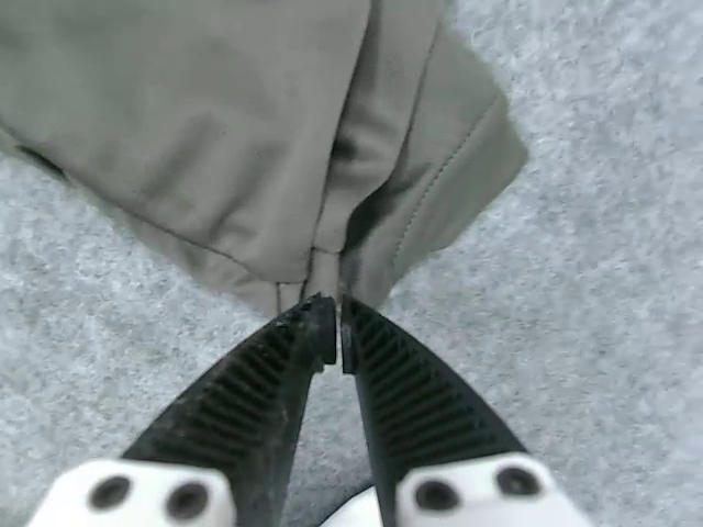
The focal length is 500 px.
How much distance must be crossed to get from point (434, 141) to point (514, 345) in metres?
0.092

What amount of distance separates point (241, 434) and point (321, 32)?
11.3 cm

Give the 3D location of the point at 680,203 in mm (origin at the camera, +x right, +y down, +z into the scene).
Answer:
(130, -21, 195)

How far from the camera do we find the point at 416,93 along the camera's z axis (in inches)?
6.17

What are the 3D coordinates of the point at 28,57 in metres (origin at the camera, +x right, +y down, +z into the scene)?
(-0.088, -0.055, 0.138)

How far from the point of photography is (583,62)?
0.169m

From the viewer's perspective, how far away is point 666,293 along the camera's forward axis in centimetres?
20.7

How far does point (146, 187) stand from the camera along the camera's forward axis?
0.482 ft

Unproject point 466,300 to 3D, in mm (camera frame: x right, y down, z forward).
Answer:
(46, 17, 190)

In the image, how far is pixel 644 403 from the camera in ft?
0.737

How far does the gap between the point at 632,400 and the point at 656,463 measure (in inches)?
1.76

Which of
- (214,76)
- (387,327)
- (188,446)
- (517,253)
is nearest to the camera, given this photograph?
(188,446)

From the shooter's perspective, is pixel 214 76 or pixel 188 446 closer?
pixel 188 446

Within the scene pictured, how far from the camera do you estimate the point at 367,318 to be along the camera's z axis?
0.125 metres

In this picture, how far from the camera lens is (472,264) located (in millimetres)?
186

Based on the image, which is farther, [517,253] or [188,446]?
[517,253]

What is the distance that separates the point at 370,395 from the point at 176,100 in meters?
0.100

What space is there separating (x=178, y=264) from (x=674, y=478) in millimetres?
255

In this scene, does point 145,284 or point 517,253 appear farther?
point 517,253

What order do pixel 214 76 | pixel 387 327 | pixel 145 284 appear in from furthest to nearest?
1. pixel 145 284
2. pixel 214 76
3. pixel 387 327

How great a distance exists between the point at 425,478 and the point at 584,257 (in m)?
0.147

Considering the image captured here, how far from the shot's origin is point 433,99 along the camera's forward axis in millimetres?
158

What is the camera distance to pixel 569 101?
0.173m
